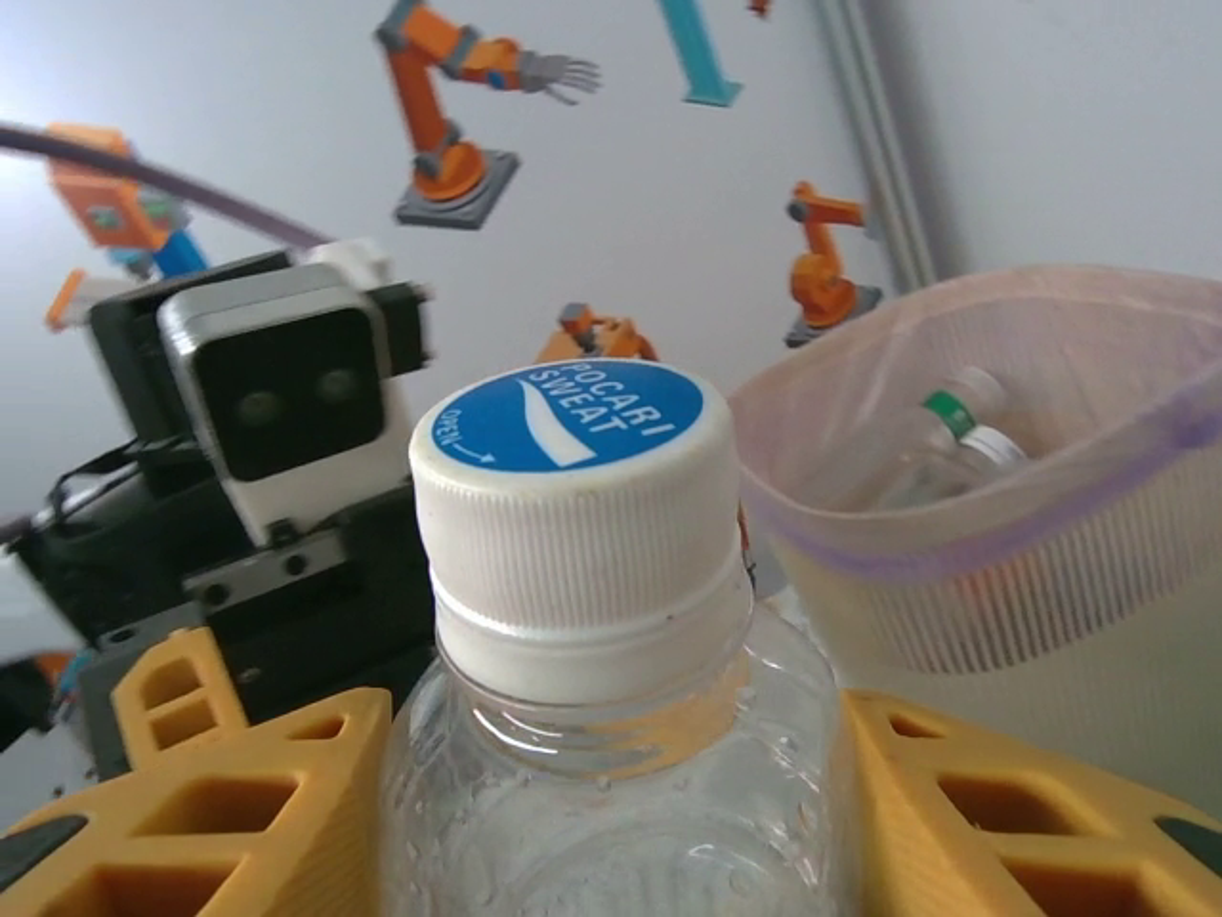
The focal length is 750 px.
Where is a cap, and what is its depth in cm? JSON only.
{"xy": [579, 478], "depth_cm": 6.7}
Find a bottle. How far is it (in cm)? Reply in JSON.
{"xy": [608, 749], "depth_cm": 7.6}
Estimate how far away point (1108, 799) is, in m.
0.07
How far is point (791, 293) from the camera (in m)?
0.80
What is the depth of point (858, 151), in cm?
77.7
